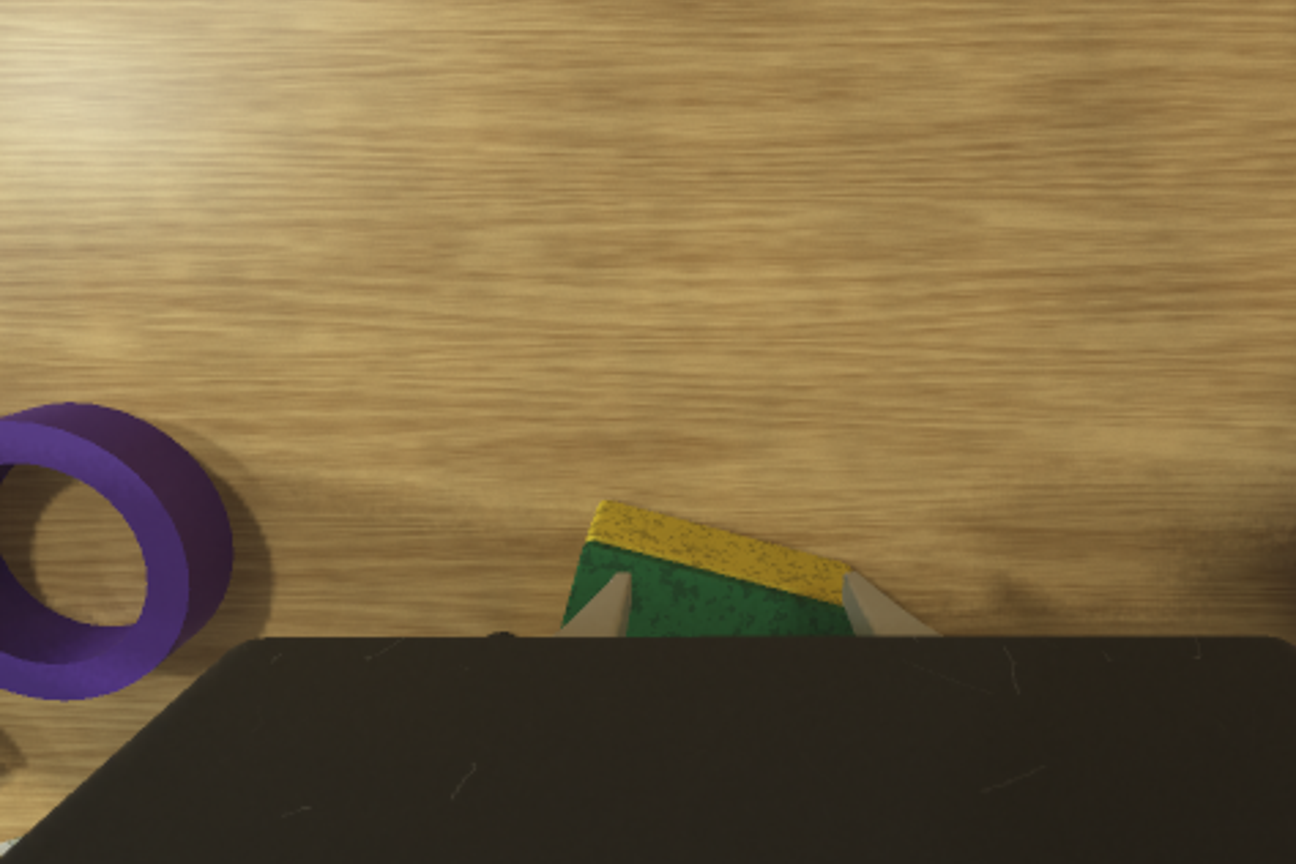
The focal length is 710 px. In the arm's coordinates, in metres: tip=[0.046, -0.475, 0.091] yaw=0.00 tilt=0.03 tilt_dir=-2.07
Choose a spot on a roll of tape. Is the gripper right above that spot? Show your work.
Roll of tape: pixel (165, 529)
Going straight down, the gripper lands at: (724, 446)
Error right in the image ~ -0.193 m
Error up in the image ~ -0.022 m
Image right, in the arm's axes = (cos(yaw), sin(yaw)) = (cos(0.00), sin(0.00)) = (1.000, 0.000)
Image up, in the arm's axes = (-sin(yaw), cos(yaw)) = (0.000, 1.000)
Move = error right * image right + error up * image up = -0.193 * (1.000, 0.000) + (-0.022) * (0.000, 1.000) = (-0.193, -0.022) m
Goal = tip + move = (0.046, -0.475) + (-0.193, -0.022) = (-0.147, -0.497) m
Distance to move = sqrt((-0.193)**2 + (-0.022)**2) = 0.194 m
Lined up (within 0.02 m)? 0.194 >= 0.02, so no
